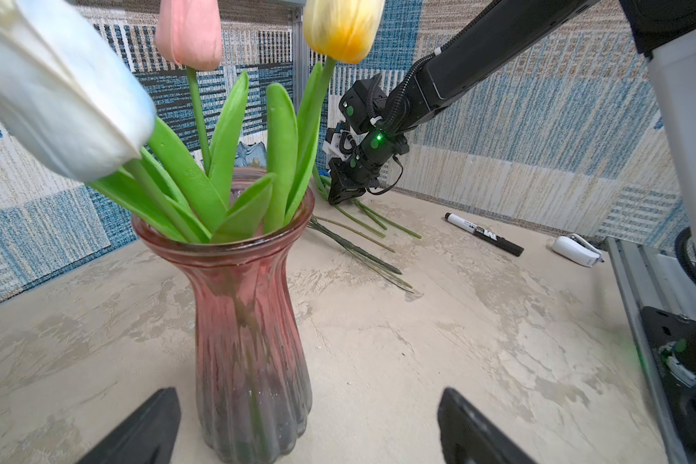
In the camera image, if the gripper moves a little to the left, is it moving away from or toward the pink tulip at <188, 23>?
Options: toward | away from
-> toward
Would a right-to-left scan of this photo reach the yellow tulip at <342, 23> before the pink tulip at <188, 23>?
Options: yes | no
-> yes
